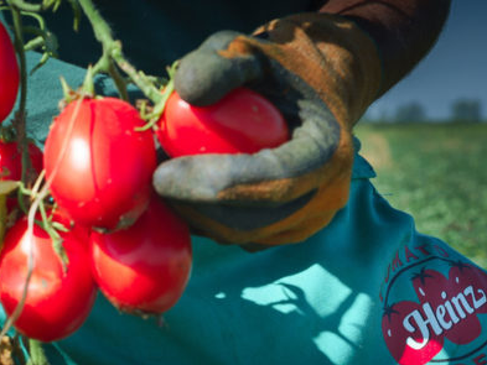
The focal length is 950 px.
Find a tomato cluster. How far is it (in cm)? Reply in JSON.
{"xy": [93, 187], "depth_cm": 43.4}
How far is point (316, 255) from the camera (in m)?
0.669
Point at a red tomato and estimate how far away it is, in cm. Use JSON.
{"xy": [99, 162], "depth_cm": 43.7}
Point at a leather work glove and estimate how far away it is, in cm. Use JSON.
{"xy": [309, 105], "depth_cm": 50.8}
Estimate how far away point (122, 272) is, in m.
0.465
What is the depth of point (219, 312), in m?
0.631
